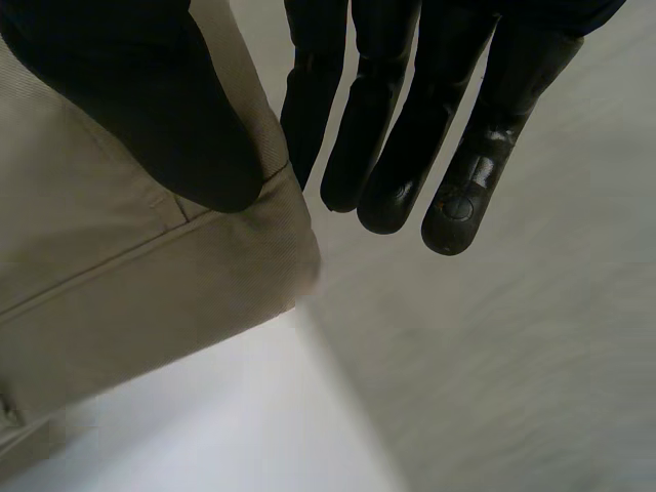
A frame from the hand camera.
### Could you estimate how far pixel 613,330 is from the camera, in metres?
~0.583 m

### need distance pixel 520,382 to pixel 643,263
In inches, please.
~9.7 in

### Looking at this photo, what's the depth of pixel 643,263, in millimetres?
~568 mm

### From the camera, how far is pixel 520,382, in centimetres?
~62.3 cm

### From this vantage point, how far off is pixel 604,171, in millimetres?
~576 mm

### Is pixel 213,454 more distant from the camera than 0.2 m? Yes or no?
Yes

